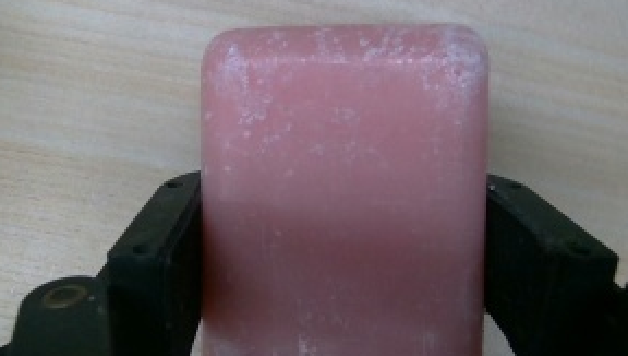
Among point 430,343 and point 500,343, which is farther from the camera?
point 500,343

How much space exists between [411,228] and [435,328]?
0.02 m

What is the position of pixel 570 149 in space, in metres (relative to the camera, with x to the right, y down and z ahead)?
(0.059, -0.007, 0.110)

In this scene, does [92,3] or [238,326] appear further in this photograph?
[92,3]

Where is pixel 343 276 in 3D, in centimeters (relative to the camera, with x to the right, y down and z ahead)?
(0.5, 1.7, 8.2)

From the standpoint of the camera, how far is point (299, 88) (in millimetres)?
79

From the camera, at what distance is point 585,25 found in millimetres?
109

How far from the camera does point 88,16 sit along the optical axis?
4.45 inches

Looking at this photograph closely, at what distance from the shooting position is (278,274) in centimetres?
8.3

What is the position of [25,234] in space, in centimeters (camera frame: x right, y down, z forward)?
(-7.3, 1.4, 11.6)

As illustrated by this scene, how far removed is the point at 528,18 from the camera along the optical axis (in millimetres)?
110

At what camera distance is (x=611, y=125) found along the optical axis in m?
0.11

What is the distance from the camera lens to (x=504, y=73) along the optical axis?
4.34 inches

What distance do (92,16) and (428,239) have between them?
0.09 m

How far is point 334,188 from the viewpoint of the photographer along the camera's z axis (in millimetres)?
81

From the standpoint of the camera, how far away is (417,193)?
0.263 feet

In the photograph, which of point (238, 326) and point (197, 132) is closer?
point (238, 326)

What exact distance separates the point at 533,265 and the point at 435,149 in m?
0.02

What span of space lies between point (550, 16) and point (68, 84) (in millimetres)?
115

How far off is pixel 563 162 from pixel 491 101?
0.071 ft
